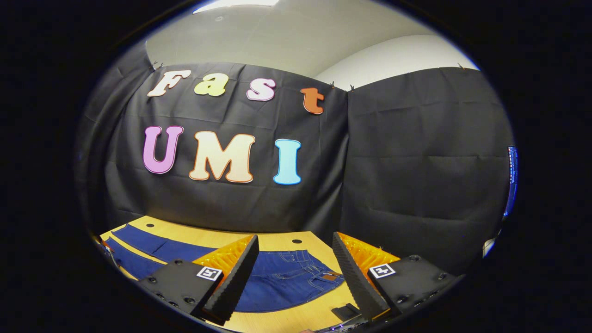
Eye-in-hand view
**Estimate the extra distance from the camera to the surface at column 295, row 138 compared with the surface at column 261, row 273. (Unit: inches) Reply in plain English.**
by 19.4 inches

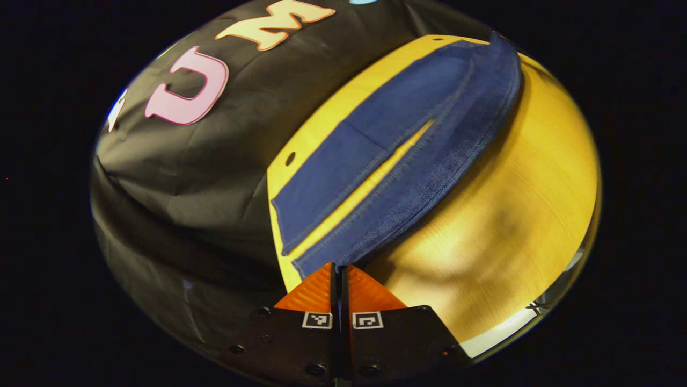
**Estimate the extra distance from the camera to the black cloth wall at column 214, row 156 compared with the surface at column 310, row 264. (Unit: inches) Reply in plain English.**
by 7.8 inches

